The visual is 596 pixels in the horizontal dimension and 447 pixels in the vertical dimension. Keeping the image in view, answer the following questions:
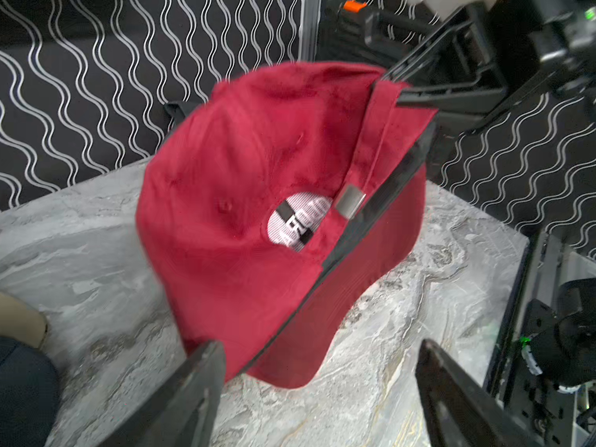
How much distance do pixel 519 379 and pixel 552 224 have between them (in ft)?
1.19

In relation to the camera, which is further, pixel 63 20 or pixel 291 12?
pixel 291 12

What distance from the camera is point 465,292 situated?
433mm

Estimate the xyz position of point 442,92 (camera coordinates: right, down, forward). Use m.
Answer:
(0.098, -0.083, 0.165)

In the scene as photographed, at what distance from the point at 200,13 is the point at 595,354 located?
2.587 feet

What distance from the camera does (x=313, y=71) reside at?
0.18m

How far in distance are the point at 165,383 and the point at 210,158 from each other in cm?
13.3

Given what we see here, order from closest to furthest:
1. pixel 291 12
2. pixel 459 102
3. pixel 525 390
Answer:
pixel 459 102
pixel 525 390
pixel 291 12

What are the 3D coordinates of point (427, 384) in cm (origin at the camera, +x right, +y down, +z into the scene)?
(4.5, 5.2, 9.1)

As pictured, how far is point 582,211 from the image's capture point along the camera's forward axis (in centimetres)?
46.8

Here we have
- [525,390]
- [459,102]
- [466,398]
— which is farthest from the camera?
[525,390]

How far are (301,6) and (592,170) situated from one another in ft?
2.44

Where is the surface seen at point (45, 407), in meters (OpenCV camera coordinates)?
(-0.251, 0.172, 0.300)

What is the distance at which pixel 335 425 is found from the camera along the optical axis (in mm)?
315

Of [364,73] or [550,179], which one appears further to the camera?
[550,179]

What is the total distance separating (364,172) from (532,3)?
129mm

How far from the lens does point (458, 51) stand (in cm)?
16.6

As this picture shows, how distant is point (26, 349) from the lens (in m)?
0.29

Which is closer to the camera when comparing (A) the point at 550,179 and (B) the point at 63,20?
(B) the point at 63,20

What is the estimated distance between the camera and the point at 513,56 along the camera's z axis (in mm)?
146

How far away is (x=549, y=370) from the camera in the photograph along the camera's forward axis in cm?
32.9

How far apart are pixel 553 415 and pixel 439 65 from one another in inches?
16.52

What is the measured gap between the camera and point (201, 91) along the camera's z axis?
2.036 ft
